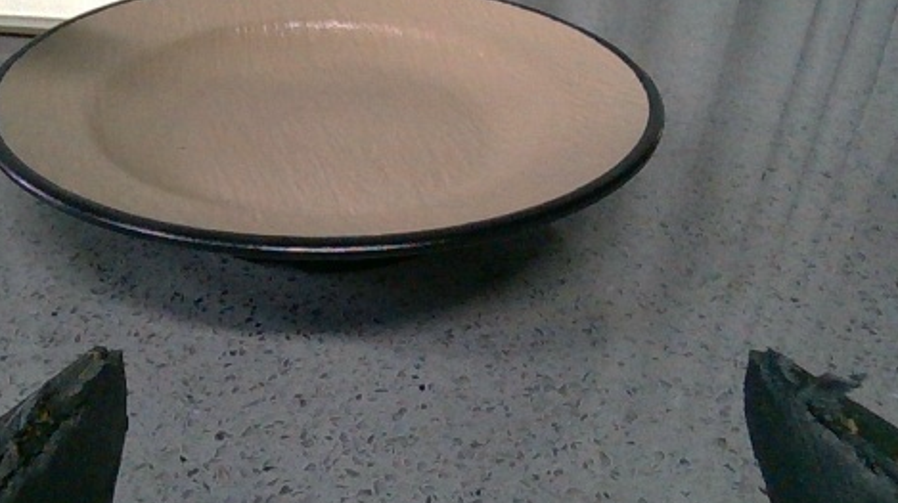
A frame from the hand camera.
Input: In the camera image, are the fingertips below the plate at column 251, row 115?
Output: Yes.
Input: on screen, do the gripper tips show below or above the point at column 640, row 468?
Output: The gripper tips appear above the point at column 640, row 468 in the photo.
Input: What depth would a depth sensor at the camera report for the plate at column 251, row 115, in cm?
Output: In camera coordinates, the plate at column 251, row 115 has a depth of 30cm.
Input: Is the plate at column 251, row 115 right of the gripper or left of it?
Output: To line up with the plate at column 251, row 115, the gripper must shift left.
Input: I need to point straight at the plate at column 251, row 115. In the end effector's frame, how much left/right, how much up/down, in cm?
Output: In the end effector's frame, pointing the fingers straight at the plate at column 251, row 115 calls for a shift of 5cm left and 5cm down.
